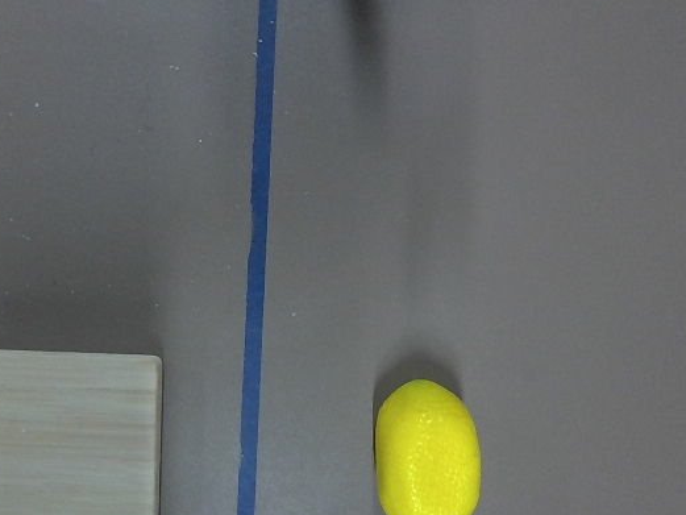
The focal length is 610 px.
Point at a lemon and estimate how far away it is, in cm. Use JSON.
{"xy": [425, 436], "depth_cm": 30.9}
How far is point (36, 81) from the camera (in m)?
0.33
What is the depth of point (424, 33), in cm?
33.5
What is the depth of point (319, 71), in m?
0.34
